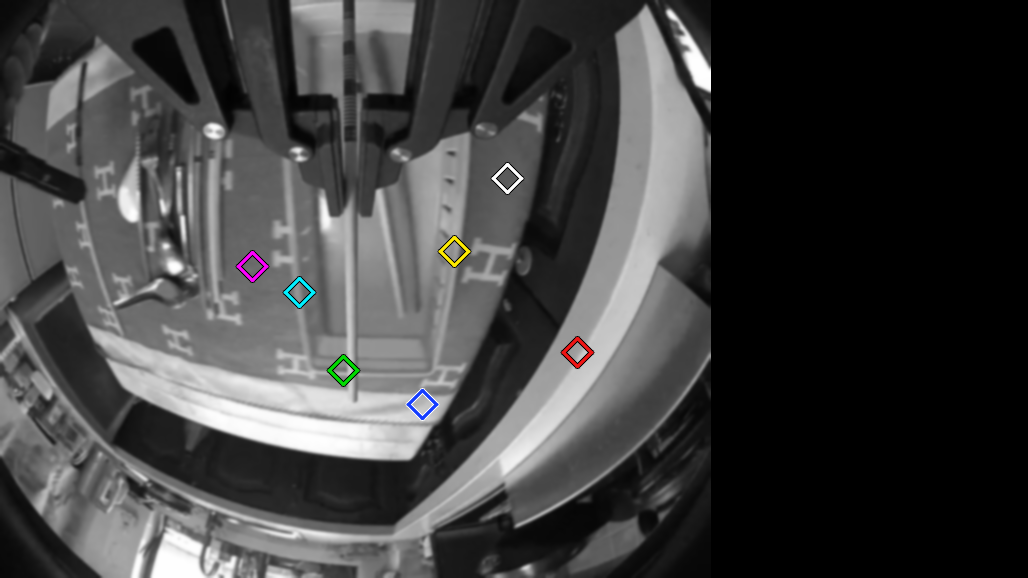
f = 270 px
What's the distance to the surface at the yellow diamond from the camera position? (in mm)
182 millimeters
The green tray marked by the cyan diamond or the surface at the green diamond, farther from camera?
the surface at the green diamond
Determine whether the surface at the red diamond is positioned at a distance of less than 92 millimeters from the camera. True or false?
false
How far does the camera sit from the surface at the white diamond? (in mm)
193 millimeters
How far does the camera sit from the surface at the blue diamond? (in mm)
327 millimeters
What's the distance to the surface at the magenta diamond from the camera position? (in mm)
249 millimeters
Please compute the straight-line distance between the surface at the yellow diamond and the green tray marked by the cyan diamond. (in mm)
117 millimeters
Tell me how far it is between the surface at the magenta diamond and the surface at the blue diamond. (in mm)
270 millimeters
